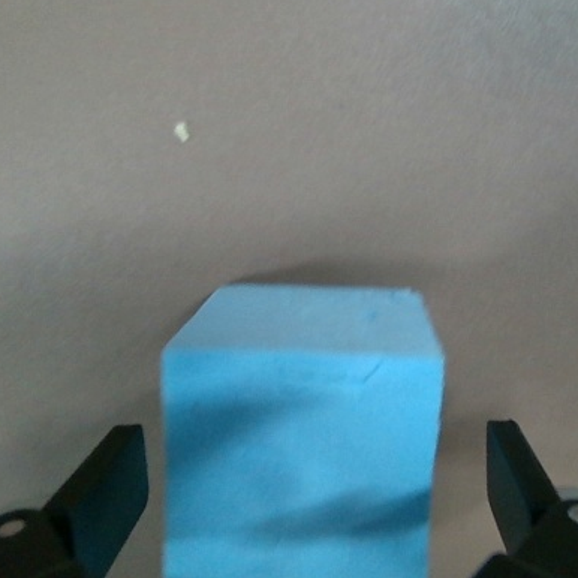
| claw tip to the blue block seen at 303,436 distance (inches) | 1.8 |
